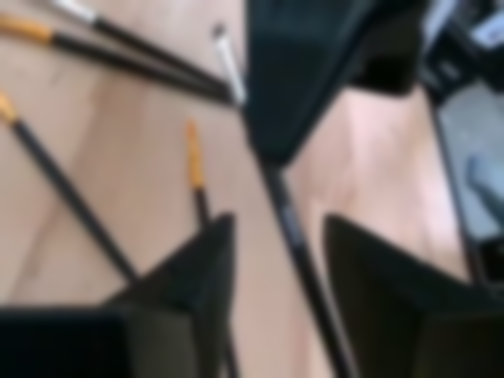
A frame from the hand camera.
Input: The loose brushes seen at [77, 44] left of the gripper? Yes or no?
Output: yes
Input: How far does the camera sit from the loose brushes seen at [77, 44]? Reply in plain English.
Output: It's 18.5 cm away.
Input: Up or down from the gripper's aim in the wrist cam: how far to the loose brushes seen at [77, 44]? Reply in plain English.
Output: Go 4.7 cm up.
